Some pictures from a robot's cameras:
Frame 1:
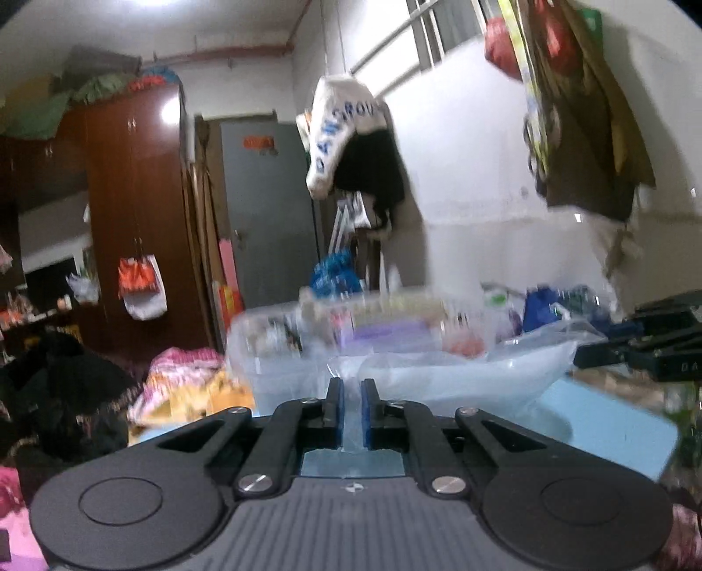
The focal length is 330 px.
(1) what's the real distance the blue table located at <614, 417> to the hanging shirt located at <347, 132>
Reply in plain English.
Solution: Measured in 3D, the distance from the blue table located at <614, 417> to the hanging shirt located at <347, 132> is 1.314 meters.
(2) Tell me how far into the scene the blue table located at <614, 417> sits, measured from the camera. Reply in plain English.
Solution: The blue table located at <614, 417> lies at roughly 0.288 meters from the camera.
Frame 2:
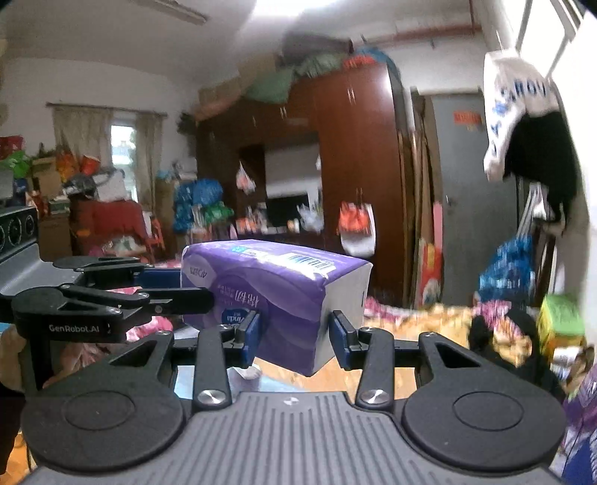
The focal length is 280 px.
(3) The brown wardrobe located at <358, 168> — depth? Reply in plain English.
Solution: The brown wardrobe located at <358, 168> appears at a camera distance of 2.359 meters.
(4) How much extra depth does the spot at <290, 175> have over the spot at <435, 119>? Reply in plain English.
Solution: The distance from the camera to the spot at <290, 175> minus the distance to the spot at <435, 119> comes out to 1.153 meters.
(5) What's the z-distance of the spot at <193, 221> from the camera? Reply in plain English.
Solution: From the look of it, the spot at <193, 221> is 3.152 meters from the camera.
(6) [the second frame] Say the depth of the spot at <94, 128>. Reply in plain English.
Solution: The distance from the camera to the spot at <94, 128> is 2.614 meters.
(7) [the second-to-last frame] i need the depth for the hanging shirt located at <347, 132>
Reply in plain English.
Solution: Along the camera's viewing axis, the hanging shirt located at <347, 132> is 1.211 meters out.
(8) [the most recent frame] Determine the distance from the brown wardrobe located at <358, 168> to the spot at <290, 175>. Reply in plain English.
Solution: The estimated distance from the spot at <290, 175> to the brown wardrobe located at <358, 168> is 1.141 meters.
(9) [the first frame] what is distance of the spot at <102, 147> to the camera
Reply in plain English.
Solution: Along the camera's viewing axis, the spot at <102, 147> is 1.657 meters out.
